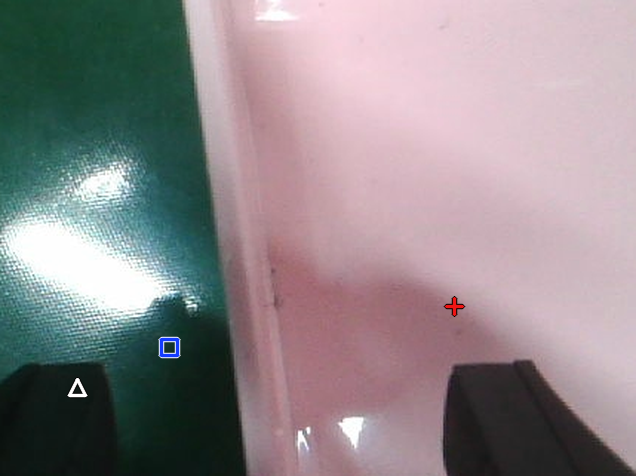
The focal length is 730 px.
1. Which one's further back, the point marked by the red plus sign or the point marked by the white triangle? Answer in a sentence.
Depth comparison of the point marked by the red plus sign and the point marked by the white triangle: the farther is the point marked by the red plus sign.
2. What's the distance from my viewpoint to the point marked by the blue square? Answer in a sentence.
The depth of the point marked by the blue square is 7.8 in.
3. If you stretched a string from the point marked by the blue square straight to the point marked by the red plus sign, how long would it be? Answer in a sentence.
The 3D distance between the point marked by the blue square and the point marked by the red plus sign comes to 3.1 in.
